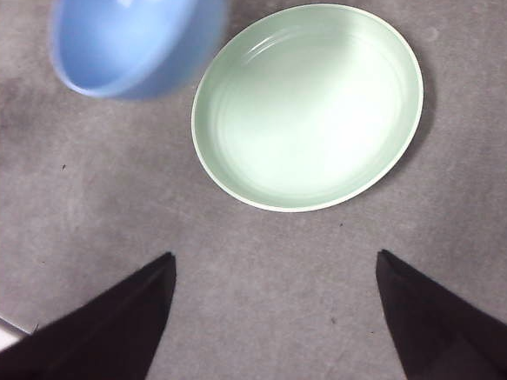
Input: How far is the green plate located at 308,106 laterally from where the fingertips are? I need it in metres.
Output: Right by 0.029 metres.
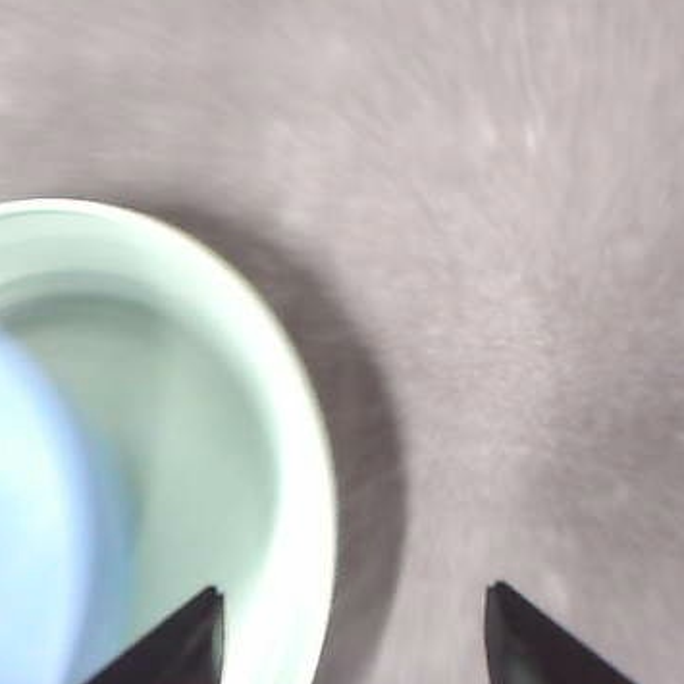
Input: How far is the plate located at 268,447 laterally from where the fingertips are? I need it in metres.
Output: Left by 0.023 metres.
